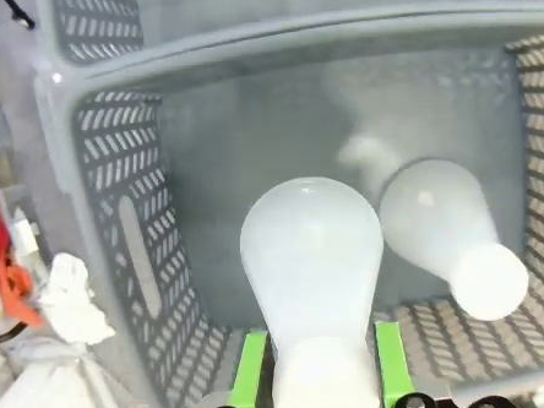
the spot at (373, 26) depth estimate	8 inches
the spot at (91, 134) distance from the spot at (226, 103)	5 inches
nearer item, the spot at (226, 103) vs the spot at (7, 245)	The spot at (226, 103)
